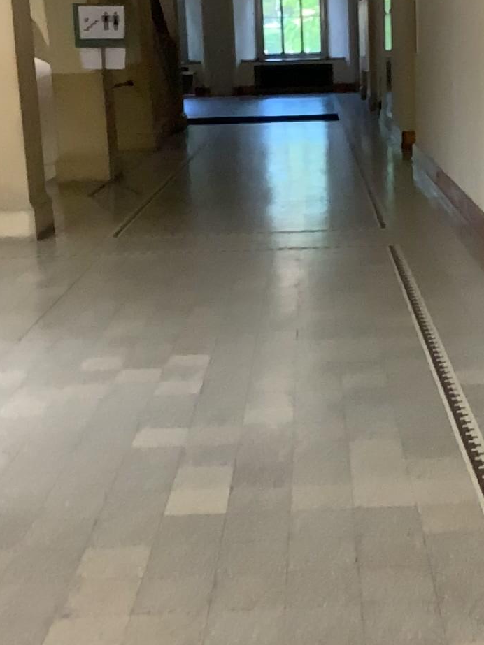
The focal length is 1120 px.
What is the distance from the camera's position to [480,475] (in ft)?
12.2

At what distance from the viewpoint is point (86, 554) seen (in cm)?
333

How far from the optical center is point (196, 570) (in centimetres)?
320

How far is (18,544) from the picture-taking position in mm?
3428

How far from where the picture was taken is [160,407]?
456cm

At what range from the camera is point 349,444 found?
4.08m

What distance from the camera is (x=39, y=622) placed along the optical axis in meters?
2.97
